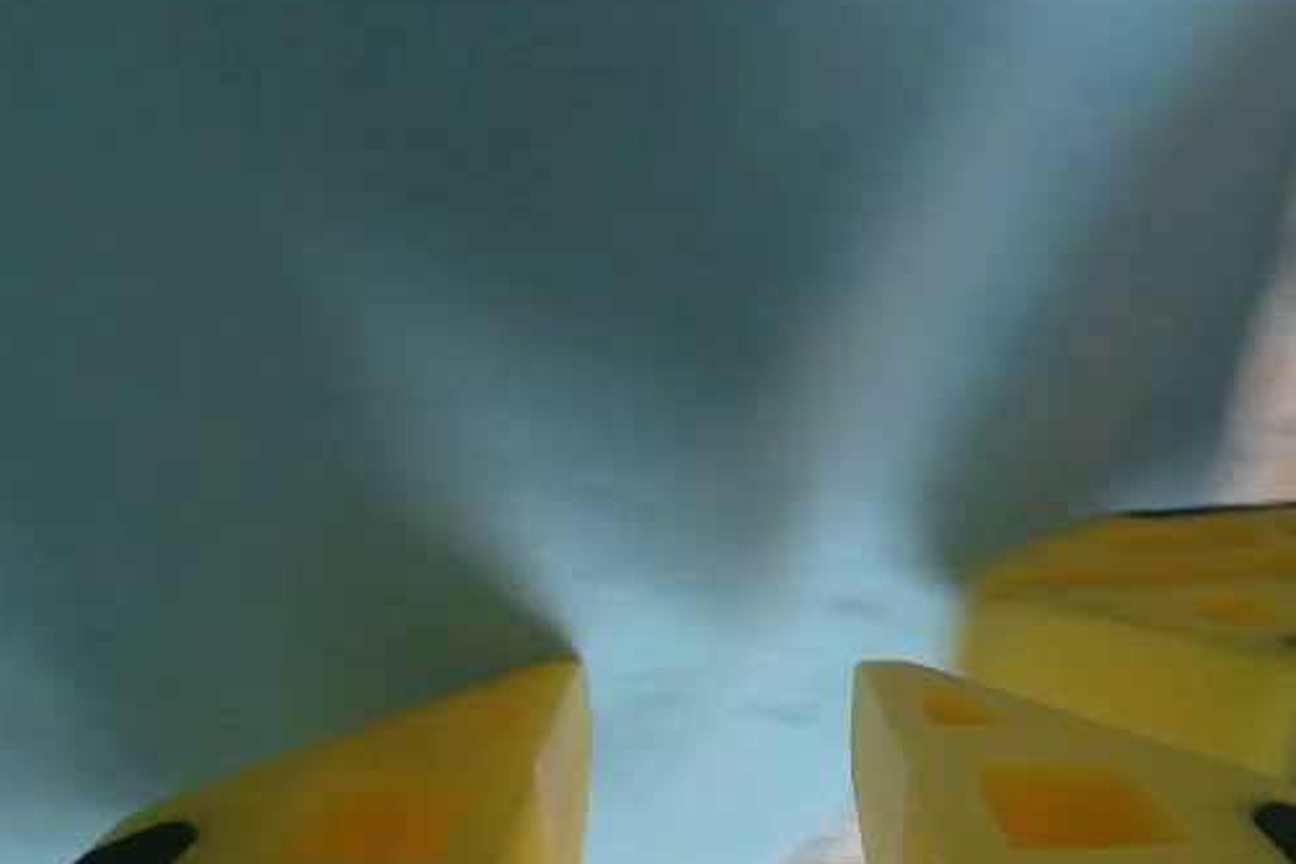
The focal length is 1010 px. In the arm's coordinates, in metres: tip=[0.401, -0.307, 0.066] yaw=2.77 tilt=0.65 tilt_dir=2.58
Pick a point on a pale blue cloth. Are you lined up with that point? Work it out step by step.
Pale blue cloth: pixel (624, 179)
Going straight down, the gripper lands at: (549, 517)
Error right in the picture ≈ 0.015 m
Error up in the picture ≈ 0.037 m
Picture right, in the arm's axes = (cos(yaw), sin(yaw)) = (cos(2.77), sin(2.77)) = (-0.932, 0.363)
Picture up, in the arm's axes = (-sin(yaw), cos(yaw)) = (-0.363, -0.932)
Move = error right * picture right + error up * picture up = 0.015 * (-0.932, 0.363) + 0.037 * (-0.363, -0.932) = (-0.027, -0.029) m
New position = tip + move = (0.401, -0.307) + (-0.027, -0.029) = (0.374, -0.336) m
Length of the move = sqrt((-0.027)^2 + (-0.029)^2) = 0.040 m
Lined up (within 0.02 m)? 0.040 >= 0.02, so no
